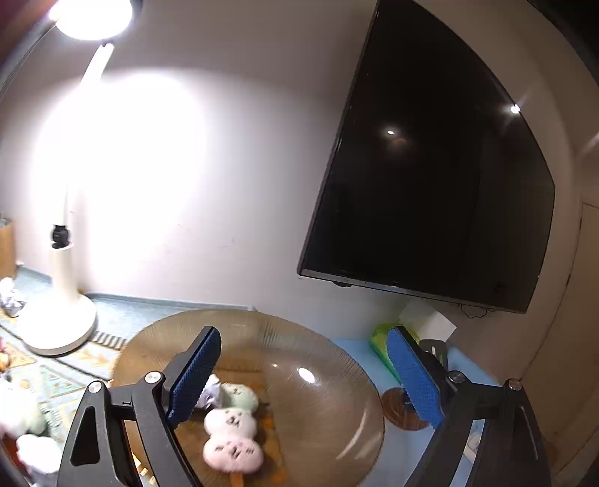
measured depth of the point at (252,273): 36.1 centimetres.
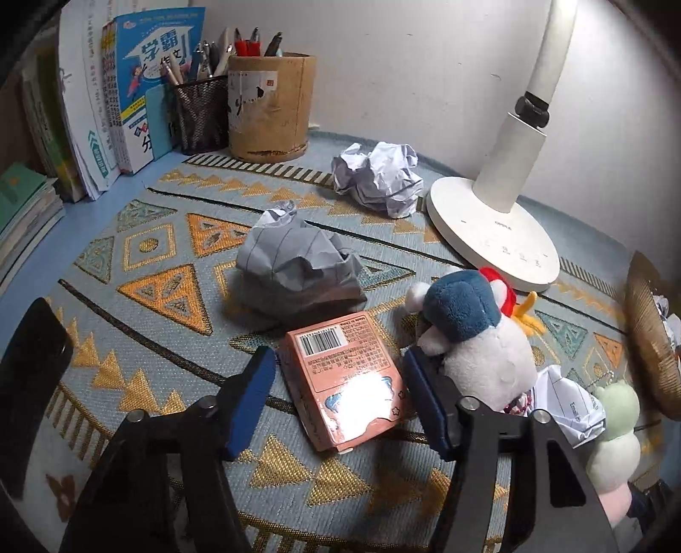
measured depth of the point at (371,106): 25.8 centimetres.
